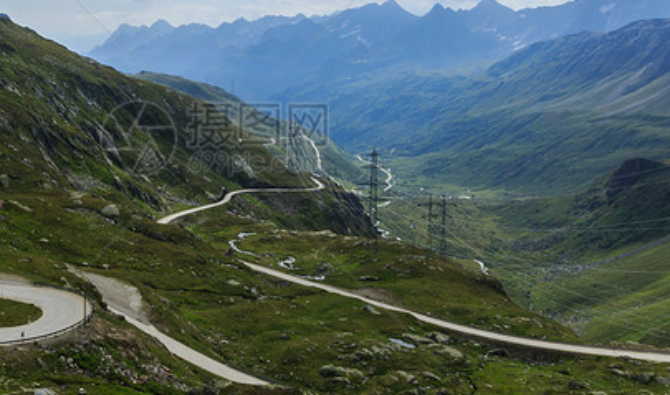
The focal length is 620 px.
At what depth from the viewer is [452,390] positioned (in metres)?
85.4

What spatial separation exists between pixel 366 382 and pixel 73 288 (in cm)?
3879

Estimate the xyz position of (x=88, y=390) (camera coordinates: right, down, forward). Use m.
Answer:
(-15.05, 11.70, 36.31)

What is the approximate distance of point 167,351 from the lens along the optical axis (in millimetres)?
62848

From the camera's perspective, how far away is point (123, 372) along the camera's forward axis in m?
46.7

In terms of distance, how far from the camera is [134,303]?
76.1 m

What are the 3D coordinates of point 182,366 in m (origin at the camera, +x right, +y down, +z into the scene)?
(-15.10, 16.20, 59.48)

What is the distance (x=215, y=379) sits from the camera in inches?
2448

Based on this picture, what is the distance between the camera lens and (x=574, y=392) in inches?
3531

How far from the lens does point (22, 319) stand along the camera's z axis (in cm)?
5090

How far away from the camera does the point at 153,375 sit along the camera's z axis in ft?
166

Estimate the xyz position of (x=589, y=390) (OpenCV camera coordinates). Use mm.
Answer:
(31216, 24450, 90687)

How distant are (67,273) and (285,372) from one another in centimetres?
3059

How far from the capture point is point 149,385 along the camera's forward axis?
4542 centimetres

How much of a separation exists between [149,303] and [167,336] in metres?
7.82
